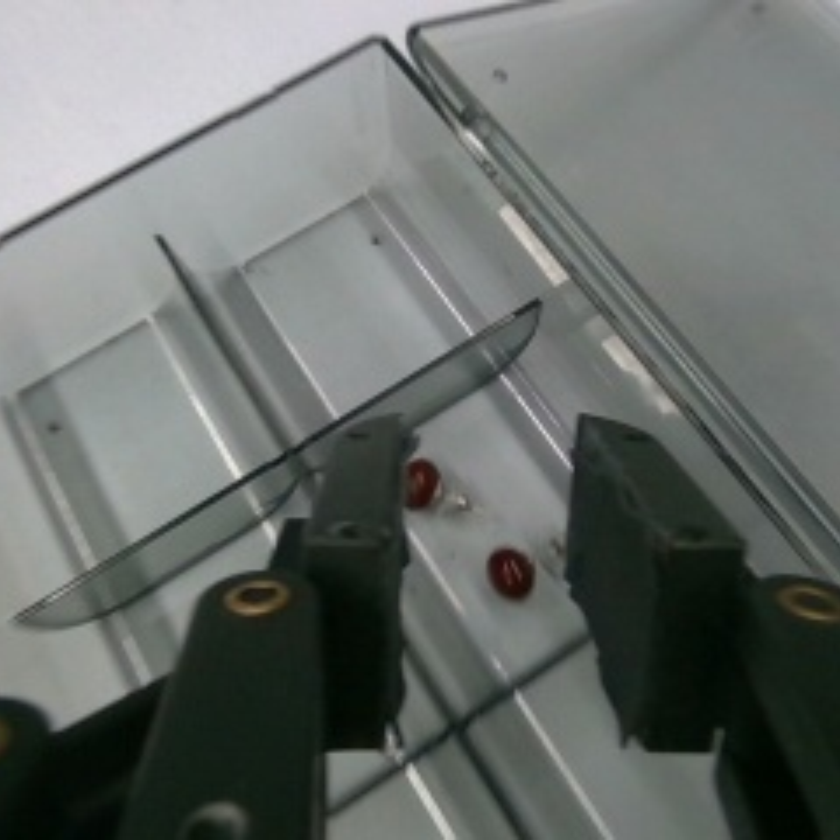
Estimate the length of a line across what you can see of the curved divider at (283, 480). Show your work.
Physical size ≈ 11.9 cm
Opposite edges: (40, 628), (537, 327)
Size in the image = √((537 - 40)² + (628 - 327)²) = 581 px
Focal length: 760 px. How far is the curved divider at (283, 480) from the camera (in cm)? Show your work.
Distance = focal length · physical size / size in the image = 760 · 11.9 / 581 = 15.6 cm
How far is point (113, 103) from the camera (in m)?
0.214
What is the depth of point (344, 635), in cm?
7.3
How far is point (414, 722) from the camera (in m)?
0.151
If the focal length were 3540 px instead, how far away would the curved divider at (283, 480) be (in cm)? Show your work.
Distance = focal length · physical size / size in the image = 3540 · 11.9 / 581 = 72.5 cm
